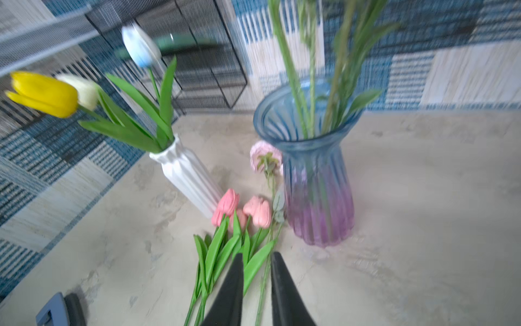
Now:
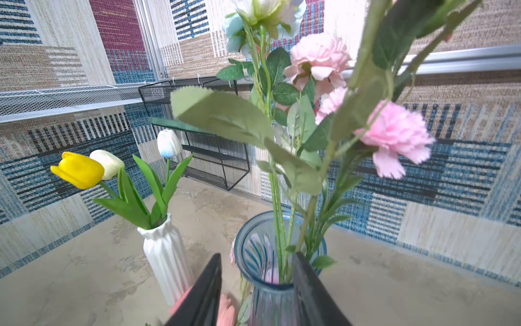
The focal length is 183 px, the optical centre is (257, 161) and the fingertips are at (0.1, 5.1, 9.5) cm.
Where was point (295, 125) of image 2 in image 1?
out of view
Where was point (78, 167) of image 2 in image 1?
[42, 88]
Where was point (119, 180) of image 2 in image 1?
[103, 105]
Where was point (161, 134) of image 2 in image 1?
[126, 34]
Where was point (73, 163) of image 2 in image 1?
[32, 83]
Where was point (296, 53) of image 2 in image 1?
out of view
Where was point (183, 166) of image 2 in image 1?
[170, 75]
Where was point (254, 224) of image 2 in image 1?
[269, 103]
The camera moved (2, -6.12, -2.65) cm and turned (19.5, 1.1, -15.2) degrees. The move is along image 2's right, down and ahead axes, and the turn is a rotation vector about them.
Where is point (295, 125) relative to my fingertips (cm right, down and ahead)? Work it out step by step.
Match in image 1: out of view, so can't triangulate
Estimated depth ~ 22.2 cm
Right of the camera ~ 4.6 cm
Down from the camera ~ -4.1 cm
From the fingertips = (right, down, depth) - fingertips = (4.6, -4.1, 22.2) - (0.1, 5.1, 9.5) = (4.5, -9.2, 12.7) cm
Is that point where the fingertips would close? no
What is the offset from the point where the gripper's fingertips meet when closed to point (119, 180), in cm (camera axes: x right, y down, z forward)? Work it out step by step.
Match in image 1: (103, 105)
Lens distortion: small, but non-square pixels can throw off triangulation
Estimated depth ~ 26.9 cm
Right of the camera ~ -20.4 cm
Down from the camera ~ 2.6 cm
From the fingertips = (right, down, depth) - fingertips = (-20.4, 2.6, 26.9) - (0.1, 5.1, 9.5) = (-20.5, -2.5, 17.4) cm
Is that point where the fingertips would close? no
